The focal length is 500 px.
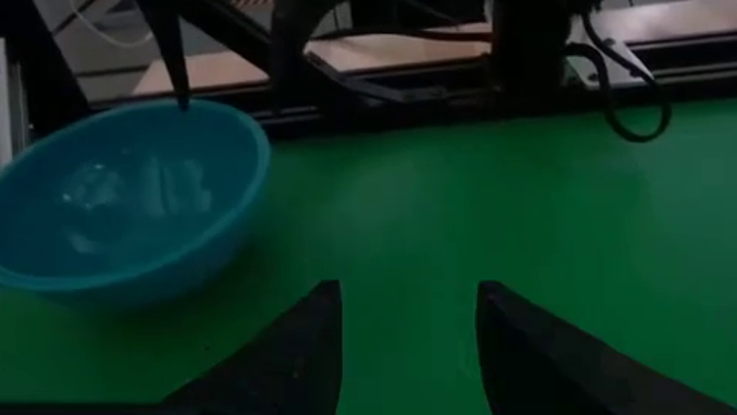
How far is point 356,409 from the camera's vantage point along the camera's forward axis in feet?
0.717

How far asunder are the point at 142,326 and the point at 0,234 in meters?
0.081

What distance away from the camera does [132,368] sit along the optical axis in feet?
0.804

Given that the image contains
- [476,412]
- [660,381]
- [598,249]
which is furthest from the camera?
[598,249]

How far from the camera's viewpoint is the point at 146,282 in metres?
0.208

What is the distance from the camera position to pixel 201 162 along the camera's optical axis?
0.983 feet

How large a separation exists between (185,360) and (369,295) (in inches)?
3.85

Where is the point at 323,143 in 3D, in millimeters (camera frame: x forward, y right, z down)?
(370, -33, -47)

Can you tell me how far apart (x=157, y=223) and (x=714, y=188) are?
333mm

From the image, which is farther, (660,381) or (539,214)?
(539,214)

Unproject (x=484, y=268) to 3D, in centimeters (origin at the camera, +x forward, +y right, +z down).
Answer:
(26.9, 6.2, 3.3)

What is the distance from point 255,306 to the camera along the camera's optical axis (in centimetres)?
26.6

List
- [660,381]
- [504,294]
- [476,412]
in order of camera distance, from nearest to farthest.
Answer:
[660,381] → [504,294] → [476,412]

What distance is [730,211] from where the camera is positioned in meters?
0.281

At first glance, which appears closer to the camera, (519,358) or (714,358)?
(519,358)

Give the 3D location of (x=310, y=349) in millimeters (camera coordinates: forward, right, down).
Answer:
(72, -8, 20)

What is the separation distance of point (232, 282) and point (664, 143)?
0.288 m

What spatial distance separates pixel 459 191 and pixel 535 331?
0.241 meters

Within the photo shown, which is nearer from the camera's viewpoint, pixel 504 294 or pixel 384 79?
pixel 504 294

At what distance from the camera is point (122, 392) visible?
0.235 m

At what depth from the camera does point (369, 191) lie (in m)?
0.325

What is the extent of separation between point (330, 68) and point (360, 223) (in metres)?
0.128

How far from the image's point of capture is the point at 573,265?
26.5 centimetres
